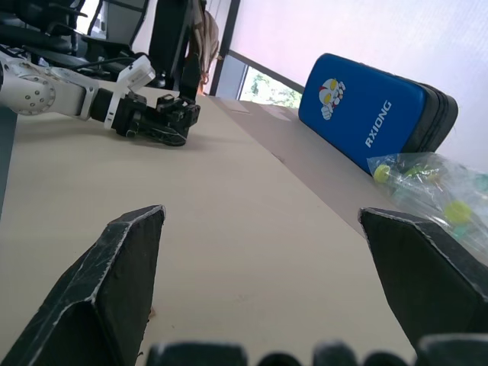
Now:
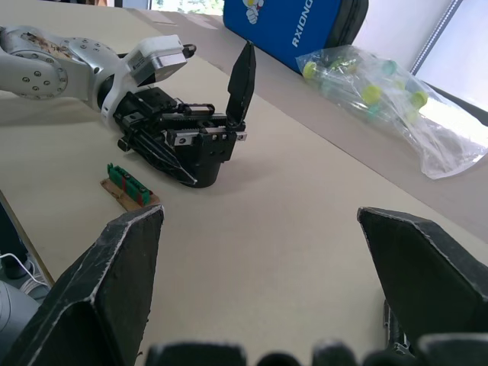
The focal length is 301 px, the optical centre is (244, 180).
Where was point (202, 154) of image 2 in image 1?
moved
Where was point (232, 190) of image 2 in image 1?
[250, 315]
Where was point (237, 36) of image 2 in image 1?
[310, 130]
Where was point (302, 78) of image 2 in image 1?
[373, 181]
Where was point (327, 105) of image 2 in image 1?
hidden
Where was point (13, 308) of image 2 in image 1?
out of view
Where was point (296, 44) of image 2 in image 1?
[369, 144]
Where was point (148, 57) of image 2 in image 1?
moved
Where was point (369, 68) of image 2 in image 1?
[456, 180]
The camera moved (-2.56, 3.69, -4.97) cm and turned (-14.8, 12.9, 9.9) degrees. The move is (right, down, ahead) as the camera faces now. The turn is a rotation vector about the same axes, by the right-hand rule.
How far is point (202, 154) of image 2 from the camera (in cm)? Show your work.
Same point in image 1: it moved, so can't triangulate
Estimated depth: about 26.8 cm
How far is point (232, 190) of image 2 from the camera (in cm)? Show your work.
Same point in image 1: (250, 315)
Lens distortion: small
Without the rotation = (250, 315) rotated by (14.8, -12.9, -9.9) degrees = (199, 234)
Parallax in y = 234 - 190 = 44 px
Pixels from centre = 234 - 180 = 54 px
Depth = (focal length * move down - pixels from centre * move ahead) / parallax = (301 * 3.69 - 54 * (-4.97)) / 44 = (1110.69 - (-268.38)) / 44 = 1379.07 / 44 = 31.3 cm
